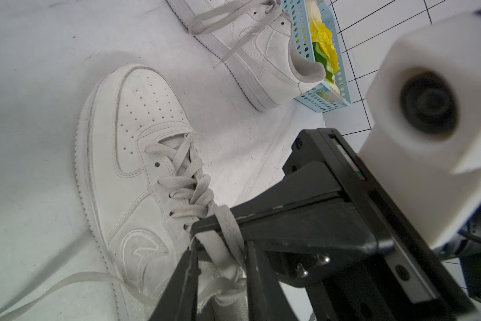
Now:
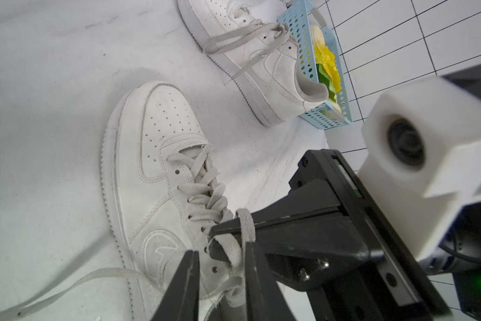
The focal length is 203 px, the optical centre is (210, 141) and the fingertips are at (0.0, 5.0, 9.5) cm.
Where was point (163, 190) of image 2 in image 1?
[141, 185]
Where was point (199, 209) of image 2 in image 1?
[182, 204]
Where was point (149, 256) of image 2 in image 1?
[128, 258]
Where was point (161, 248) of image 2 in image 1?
[140, 249]
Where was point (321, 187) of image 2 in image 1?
[318, 170]
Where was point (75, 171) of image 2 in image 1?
[45, 169]
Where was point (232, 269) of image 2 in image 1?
[217, 269]
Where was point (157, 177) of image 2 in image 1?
[135, 171]
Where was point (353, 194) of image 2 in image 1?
[355, 176]
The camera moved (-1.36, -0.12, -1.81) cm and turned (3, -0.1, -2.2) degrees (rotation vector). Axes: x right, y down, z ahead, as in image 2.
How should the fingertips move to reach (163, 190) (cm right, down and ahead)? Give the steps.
Match in image 1: (141, 185)
Lens distortion: small
Corrected for the turn = (141, 185) rotated by (-3, 0.1, 2.2) degrees = (139, 194)
Parallax in x = 139 − 163 = -24 px
Pixels from centre = 139 − 210 = -71 px
Depth = (focal length × move right − pixels from centre × move ahead) ÷ parallax = (203 × (-1.36) − (-71) × (-1.81)) ÷ (-24) = (-276.08 − 128.51) ÷ (-24) = -404.59 ÷ (-24) = 16.9 cm
Right of the camera ≈ -4.0 cm
Down from the camera ≈ 3.8 cm
From the fingertips = (right, down, depth) − fingertips = (-4.0, 3.8, 16.9) − (0.0, 5.0, 9.5) = (-4.0, -1.2, 7.4) cm
Between the fingers? no
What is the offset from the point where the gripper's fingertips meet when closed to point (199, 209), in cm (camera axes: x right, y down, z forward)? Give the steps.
Match in image 1: (182, 204)
Lens distortion: small
Corrected for the turn = (182, 204) rotated by (-3, 0.1, 2.2) degrees = (179, 215)
Parallax in x = 179 − 199 = -20 px
Pixels from centre = 179 − 210 = -31 px
Depth = (focal length × move right − pixels from centre × move ahead) ÷ parallax = (203 × (-1.36) − (-31) × (-1.81)) ÷ (-20) = (-276.08 − 56.11) ÷ (-20) = -332.19 ÷ (-20) = 16.6 cm
Right of the camera ≈ -0.9 cm
Down from the camera ≈ 5.2 cm
From the fingertips = (right, down, depth) − fingertips = (-0.9, 5.2, 16.6) − (0.0, 5.0, 9.5) = (-0.9, 0.2, 7.1) cm
Between the fingers? no
